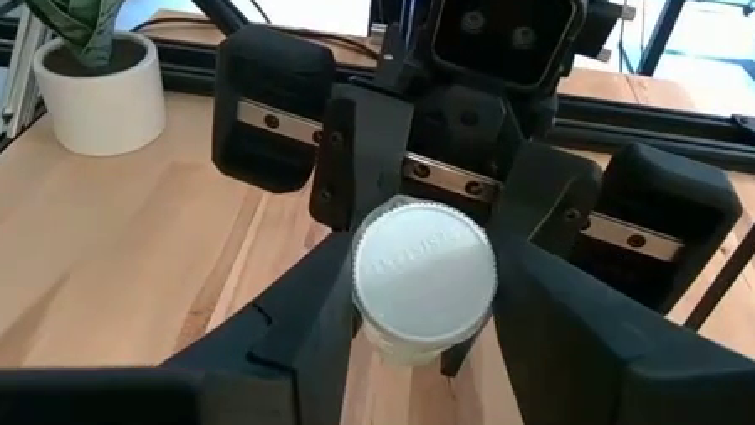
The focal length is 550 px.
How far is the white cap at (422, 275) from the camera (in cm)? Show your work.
True size: about 2.8 cm
Edges: (383, 204), (460, 344)
Apparent size = sqrt((460 - 383)^2 + (344 - 204)^2) = 160 px
Distance = focal length * true size / apparent size = 550 * 2.8 / 160 = 9.6 cm
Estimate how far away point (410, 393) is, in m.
0.320
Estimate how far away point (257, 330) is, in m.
0.066
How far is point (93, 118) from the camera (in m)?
0.440
